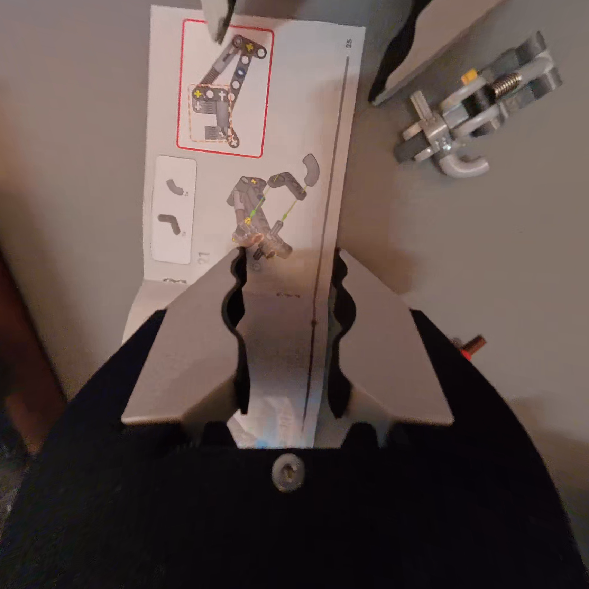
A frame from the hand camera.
The z-distance from the camera to the point at [416, 347] is 8.2 cm.
Judging by eye, the point at [385, 359] is 7.8 cm from the camera.
The point at [287, 136] appears at a camera distance of 13.9 cm.
The camera's distance to the point at [465, 302] is greater than its distance to the point at [398, 98] by 2.2 cm.
A string stretched from the point at [416, 347] to the point at [398, 98] would measure 13.0 cm.
